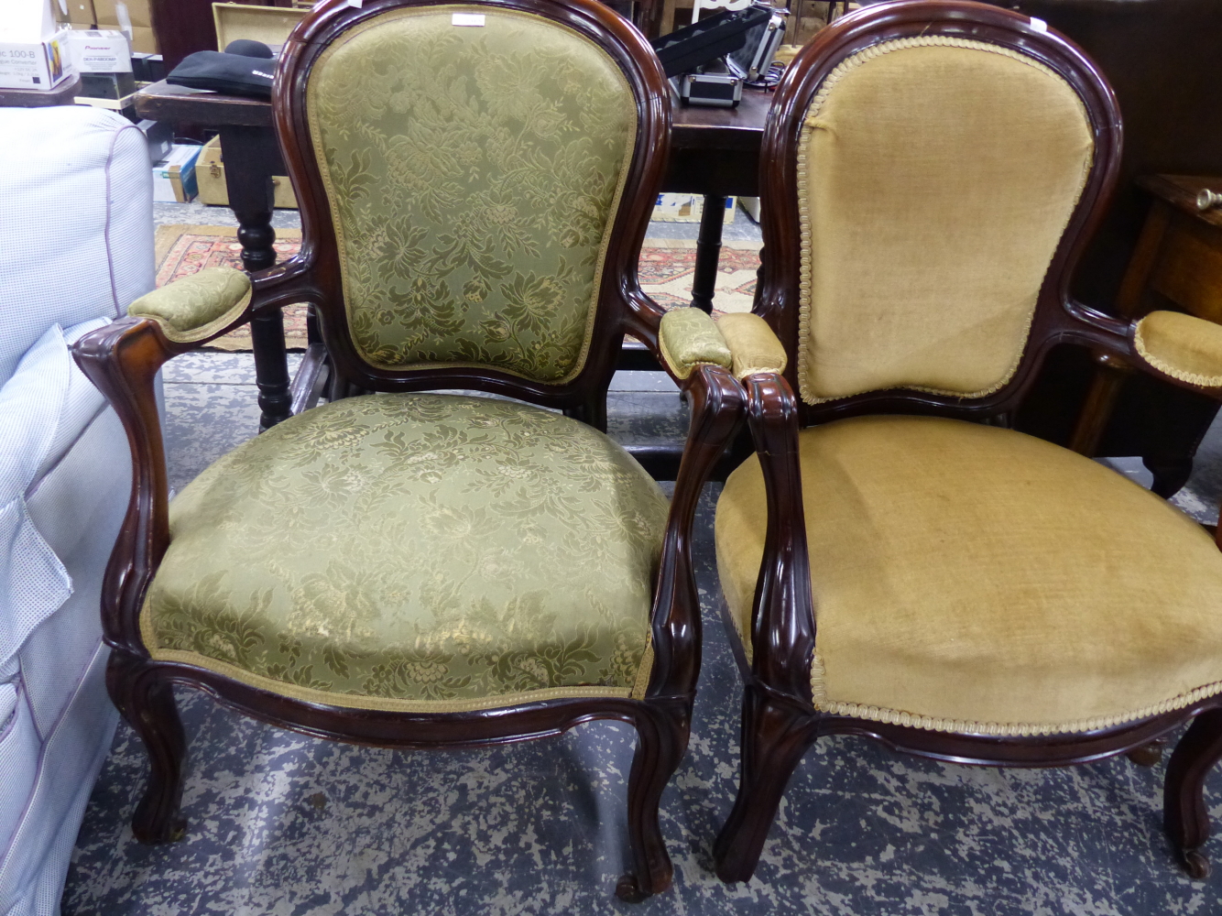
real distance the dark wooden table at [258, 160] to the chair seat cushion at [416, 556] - 0.90 m
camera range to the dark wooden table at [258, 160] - 1.87 m
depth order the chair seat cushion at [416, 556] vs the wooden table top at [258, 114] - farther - the wooden table top
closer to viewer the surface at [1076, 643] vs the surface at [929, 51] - the surface at [1076, 643]
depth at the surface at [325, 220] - 1.61 m
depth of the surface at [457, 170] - 1.58 m
